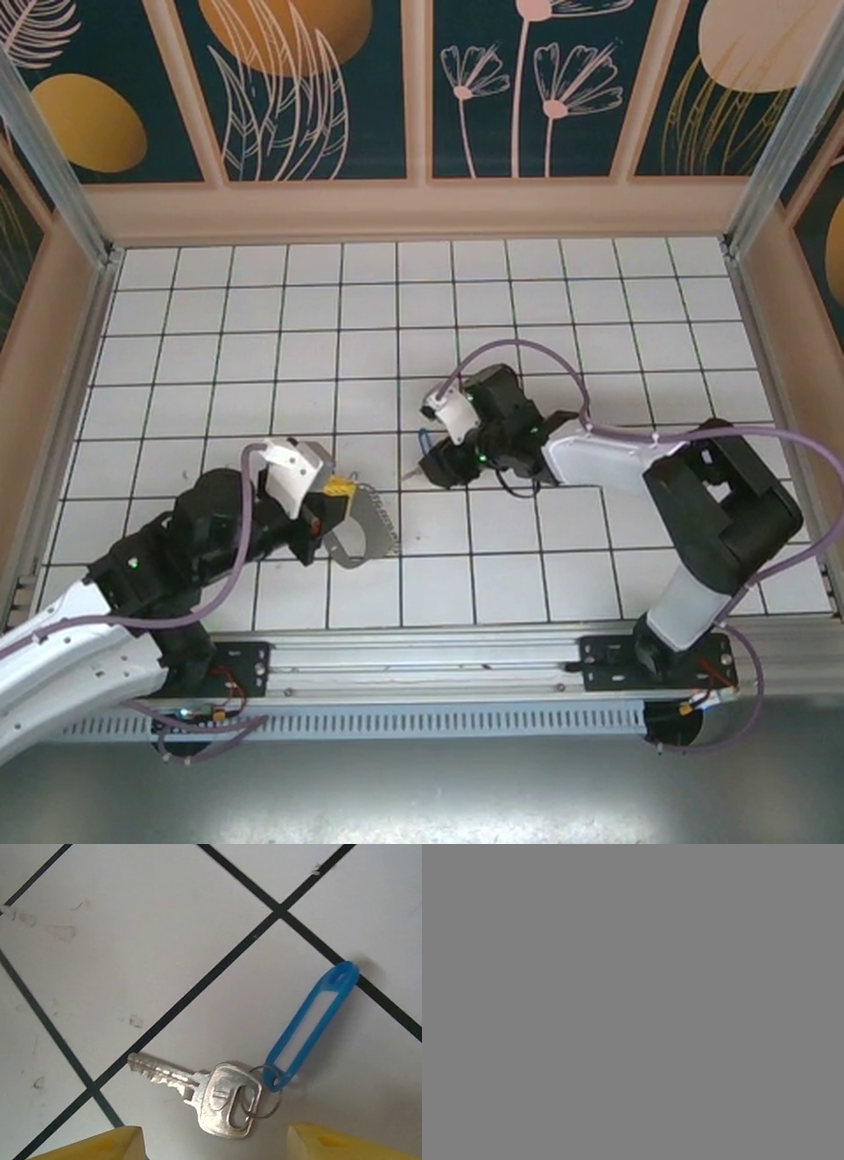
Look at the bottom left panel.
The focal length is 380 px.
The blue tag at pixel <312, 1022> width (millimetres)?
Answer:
12 mm
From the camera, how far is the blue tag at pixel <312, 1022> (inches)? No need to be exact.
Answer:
5 in
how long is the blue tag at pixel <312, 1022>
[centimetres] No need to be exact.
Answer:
5 cm
